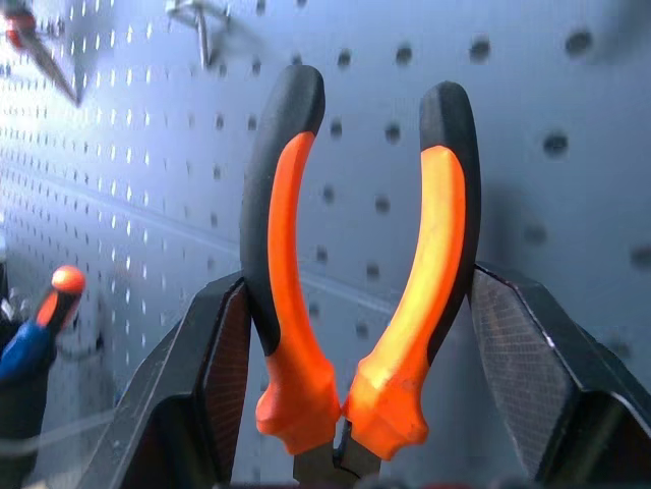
In this image, the depth of the orange-and-black pliers at column 290, row 256 is roughly 8.5 centimeters.
Of the spot at column 589, row 359 and the spot at column 185, row 289, the more distant from the viewpoint is the spot at column 185, row 289.
From where the picture was taken, the spot at column 354, row 159 is about 14.9 centimeters away.
The spot at column 406, row 195 appears at a camera distance of 13.7 centimeters.
